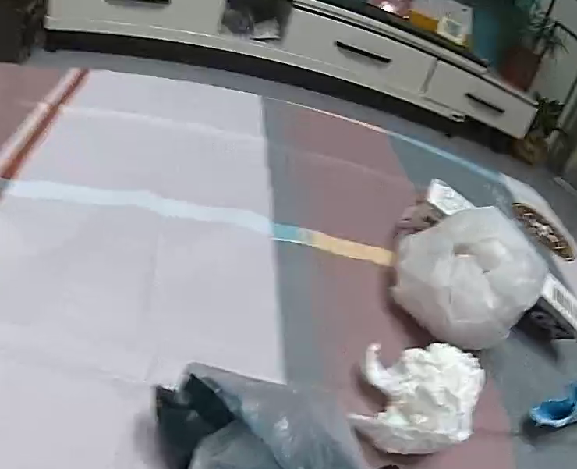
1. Camera-to-point at (517, 134) range? (in centimetres) Number only.
208.2
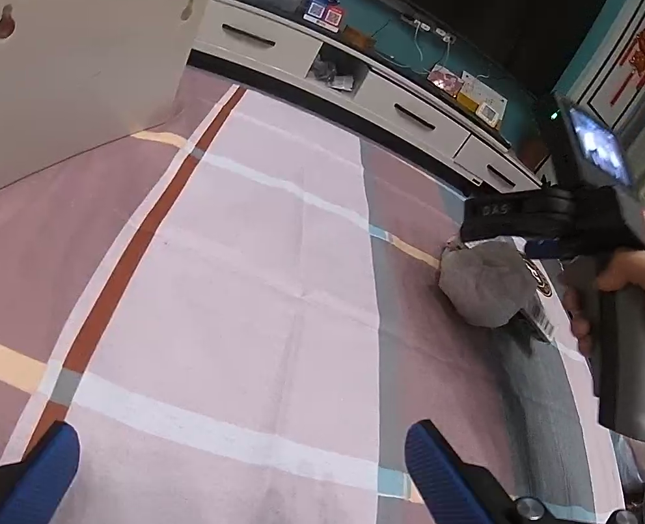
2. Camera-to-point at (61, 336) range? (in centimetres) Number only.
14.1
